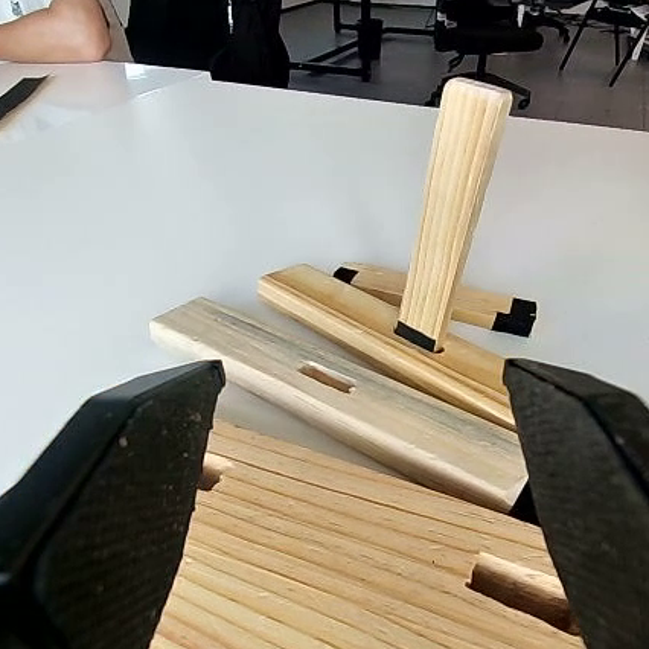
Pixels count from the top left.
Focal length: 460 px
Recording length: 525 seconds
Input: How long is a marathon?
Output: About 42.2 kilometres
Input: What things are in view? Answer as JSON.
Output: ["black gripper jaws", "wooden board with slots", "wooden bars", "upright wooden piece", "white table", "office chair", "person's arm"]
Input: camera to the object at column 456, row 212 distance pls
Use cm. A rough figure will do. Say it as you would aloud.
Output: twenty centimetres
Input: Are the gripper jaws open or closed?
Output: The gripper jaws are open.
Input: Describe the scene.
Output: Several pale wooden pieces, some with black ends, lie on a white table between two black gripper jaws. One piece stands upright on another. Behind the table are a person's arm and dark office chairs.
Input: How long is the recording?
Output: The recording is 525 seconds long.
